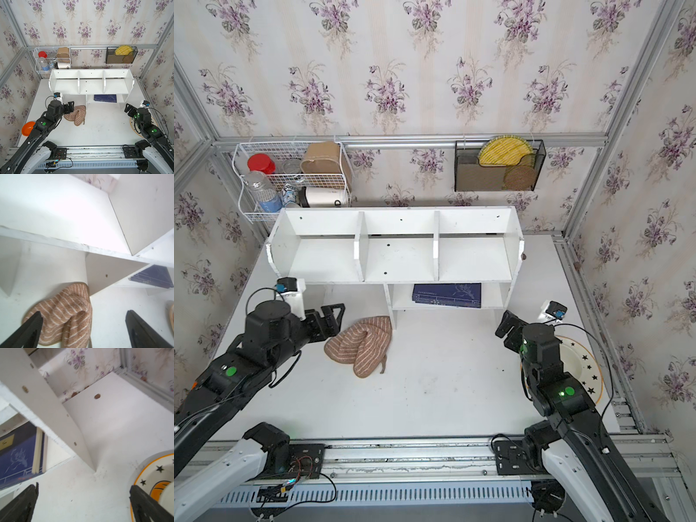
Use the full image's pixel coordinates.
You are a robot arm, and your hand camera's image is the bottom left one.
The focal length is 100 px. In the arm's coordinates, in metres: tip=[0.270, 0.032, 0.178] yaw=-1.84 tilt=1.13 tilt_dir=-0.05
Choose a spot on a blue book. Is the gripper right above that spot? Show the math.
Blue book: at (5, 459)
Where the gripper would land: (113, 501)
Gap right in the image ≈ -0.201 m
Gap up in the image ≈ 0.071 m
Image right, in the arm's axes = (cos(yaw), sin(yaw)) = (cos(-1.84), sin(-1.84)) = (-0.266, -0.964)
Image up, in the arm's axes = (-sin(yaw), cos(yaw)) = (0.964, -0.266)
Move = gap right × image right + gap up × image up = -0.201 × (-0.266, -0.964) + 0.071 × (0.964, -0.266) = (0.122, 0.175) m
Goal = tip + move = (0.270, 0.032) + (0.122, 0.175) = (0.392, 0.207) m
Distance to move = √(0.122² + 0.175²) = 0.213 m
Lined up (within 0.02 m)? 0.213 ≥ 0.02, so no
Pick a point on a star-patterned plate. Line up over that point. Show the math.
Star-patterned plate: at (167, 465)
Where the gripper would land: (113, 501)
Gap right in the image ≈ 0.123 m
Gap up in the image ≈ 0.057 m
Image right, in the arm's axes = (cos(yaw), sin(yaw)) = (cos(-1.84), sin(-1.84)) = (-0.266, -0.964)
Image up, in the arm's axes = (-sin(yaw), cos(yaw)) = (0.964, -0.266)
Move = gap right × image right + gap up × image up = 0.123 × (-0.266, -0.964) + 0.057 × (0.964, -0.266) = (0.022, -0.134) m
Goal = tip + move = (0.270, 0.032) + (0.022, -0.134) = (0.292, -0.102) m
Distance to move = √(0.022² + (-0.134)²) = 0.136 m
Lined up already (within 0.02 m)? 0.136 ≥ 0.02, so no
